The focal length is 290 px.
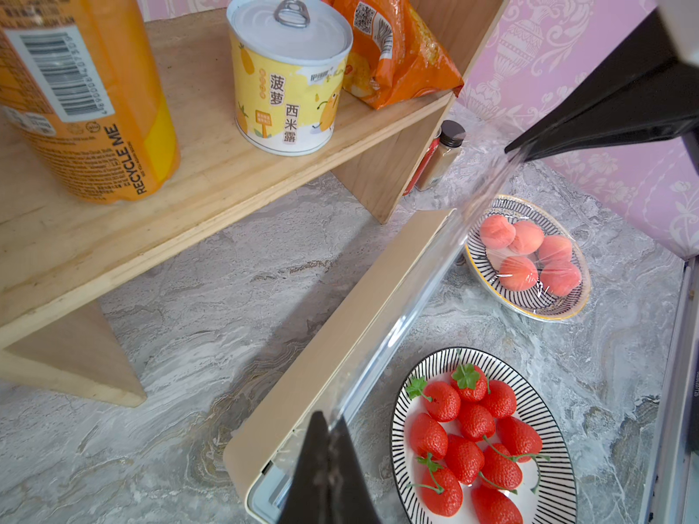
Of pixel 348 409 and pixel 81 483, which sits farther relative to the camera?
pixel 81 483

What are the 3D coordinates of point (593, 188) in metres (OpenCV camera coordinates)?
(0.543, -0.155, 0.699)

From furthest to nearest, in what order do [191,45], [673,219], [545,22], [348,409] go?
[673,219] > [545,22] > [191,45] > [348,409]

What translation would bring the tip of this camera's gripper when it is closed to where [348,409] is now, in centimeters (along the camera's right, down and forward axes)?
(0.6, -0.1, 0.6)

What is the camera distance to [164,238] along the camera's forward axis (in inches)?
6.17

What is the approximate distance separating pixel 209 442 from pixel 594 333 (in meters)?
0.552

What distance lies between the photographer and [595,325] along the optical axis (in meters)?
0.488

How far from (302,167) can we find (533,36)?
2.242 ft

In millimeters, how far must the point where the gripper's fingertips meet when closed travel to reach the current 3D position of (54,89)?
146

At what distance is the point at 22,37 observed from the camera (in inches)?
3.29

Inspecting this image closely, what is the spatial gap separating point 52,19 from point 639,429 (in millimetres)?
646

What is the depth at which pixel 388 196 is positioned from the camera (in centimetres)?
43.5

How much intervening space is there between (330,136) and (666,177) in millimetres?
743

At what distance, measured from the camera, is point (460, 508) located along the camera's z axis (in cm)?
31.3

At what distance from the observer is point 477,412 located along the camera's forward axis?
0.333m

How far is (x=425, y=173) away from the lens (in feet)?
1.643

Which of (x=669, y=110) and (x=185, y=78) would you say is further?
(x=185, y=78)

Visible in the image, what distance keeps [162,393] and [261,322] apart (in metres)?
0.124

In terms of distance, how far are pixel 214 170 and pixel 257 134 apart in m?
0.037

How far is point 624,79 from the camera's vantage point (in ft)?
0.466

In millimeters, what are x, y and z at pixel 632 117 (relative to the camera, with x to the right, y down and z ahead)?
(128, -62, 143)

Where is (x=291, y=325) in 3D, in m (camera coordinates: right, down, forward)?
(-0.075, 0.075, 0.369)

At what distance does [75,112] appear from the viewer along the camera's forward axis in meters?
0.106

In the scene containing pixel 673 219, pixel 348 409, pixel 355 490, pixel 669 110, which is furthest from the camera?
pixel 673 219

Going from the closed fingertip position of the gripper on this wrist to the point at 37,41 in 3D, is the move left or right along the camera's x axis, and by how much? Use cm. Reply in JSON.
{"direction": "left", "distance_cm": 9.3}

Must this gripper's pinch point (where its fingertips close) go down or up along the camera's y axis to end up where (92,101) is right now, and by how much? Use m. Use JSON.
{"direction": "up", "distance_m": 0.108}
